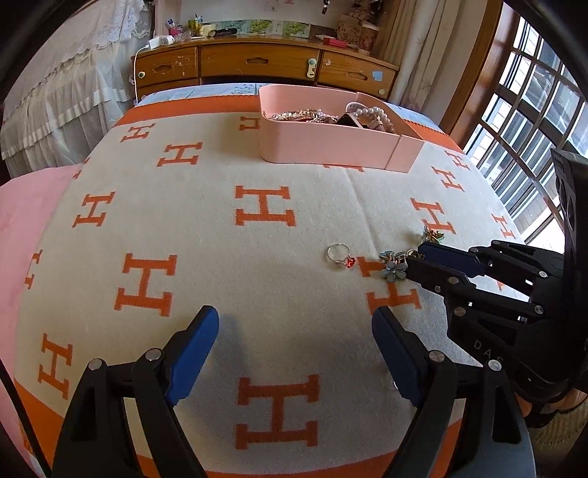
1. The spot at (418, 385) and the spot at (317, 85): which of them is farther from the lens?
The spot at (317, 85).
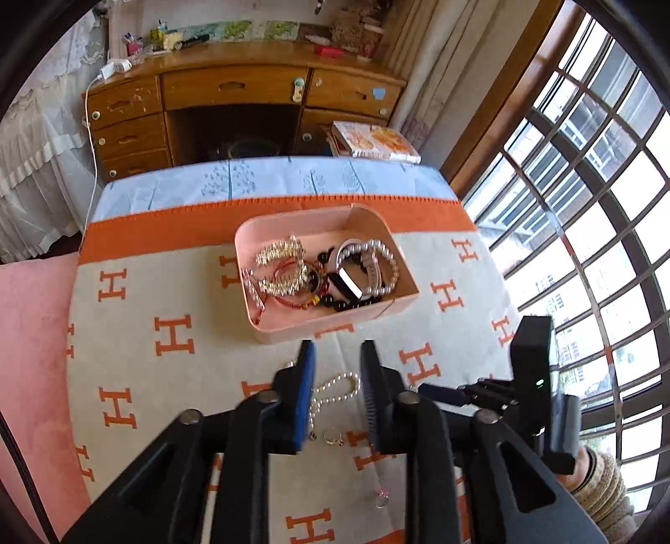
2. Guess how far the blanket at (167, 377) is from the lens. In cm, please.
21.0 cm.
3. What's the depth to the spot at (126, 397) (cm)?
18.5 cm.
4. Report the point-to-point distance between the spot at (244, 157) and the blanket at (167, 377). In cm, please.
104.7 cm.
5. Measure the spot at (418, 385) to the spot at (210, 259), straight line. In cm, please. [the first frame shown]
13.8 cm.
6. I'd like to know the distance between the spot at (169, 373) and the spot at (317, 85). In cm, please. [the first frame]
103.4 cm.
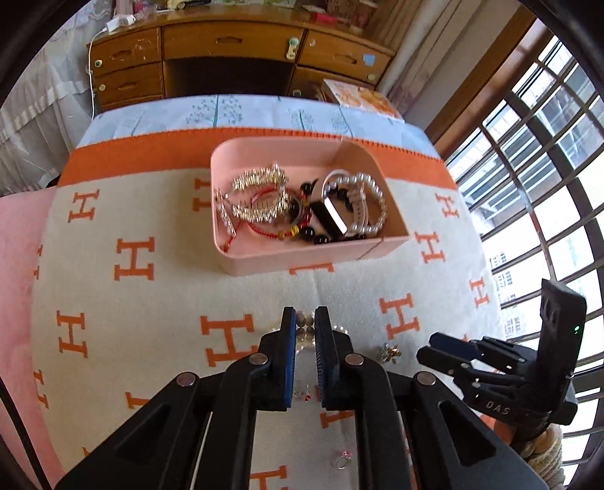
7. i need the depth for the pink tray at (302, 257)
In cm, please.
19.0 cm.
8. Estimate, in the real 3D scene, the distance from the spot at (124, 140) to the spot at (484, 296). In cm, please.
57.3 cm.
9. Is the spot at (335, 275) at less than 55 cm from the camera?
Yep.
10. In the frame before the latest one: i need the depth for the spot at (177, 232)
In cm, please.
28.7 cm.
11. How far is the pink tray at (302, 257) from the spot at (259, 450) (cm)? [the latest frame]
17.5 cm.
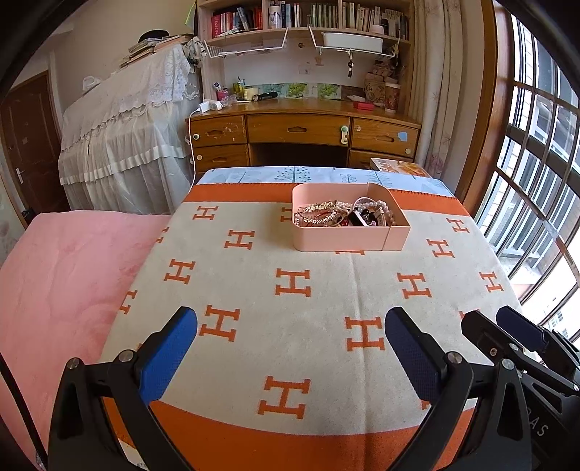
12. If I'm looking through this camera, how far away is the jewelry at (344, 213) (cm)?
36.1 cm.
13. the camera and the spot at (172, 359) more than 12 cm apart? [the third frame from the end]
Yep.
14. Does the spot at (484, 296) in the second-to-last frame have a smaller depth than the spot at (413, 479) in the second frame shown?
Nope.
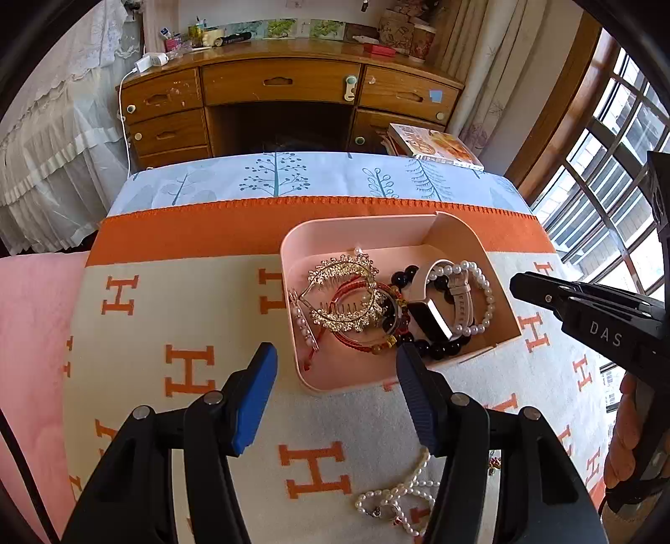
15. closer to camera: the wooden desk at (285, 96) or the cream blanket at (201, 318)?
The cream blanket.
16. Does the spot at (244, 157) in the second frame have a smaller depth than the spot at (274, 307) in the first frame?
Nope.
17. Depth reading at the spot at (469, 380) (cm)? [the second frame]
28.4 cm.
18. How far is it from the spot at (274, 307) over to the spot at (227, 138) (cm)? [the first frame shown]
20.0 cm.
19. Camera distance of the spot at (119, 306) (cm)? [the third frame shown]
15.7 cm.
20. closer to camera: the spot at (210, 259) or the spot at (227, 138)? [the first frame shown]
The spot at (210, 259).
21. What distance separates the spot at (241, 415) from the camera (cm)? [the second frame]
6.7 cm.
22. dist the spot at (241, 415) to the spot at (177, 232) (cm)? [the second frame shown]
30.1 cm.
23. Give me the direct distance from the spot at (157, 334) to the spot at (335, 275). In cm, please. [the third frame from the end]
17.4 cm.
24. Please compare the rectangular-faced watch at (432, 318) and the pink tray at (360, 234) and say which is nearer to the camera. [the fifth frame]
The rectangular-faced watch.
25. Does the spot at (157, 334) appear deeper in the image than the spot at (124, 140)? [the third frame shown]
Nope.
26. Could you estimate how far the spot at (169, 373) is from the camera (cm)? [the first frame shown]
6.4 cm.
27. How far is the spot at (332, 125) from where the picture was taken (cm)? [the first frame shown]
18.2 cm.
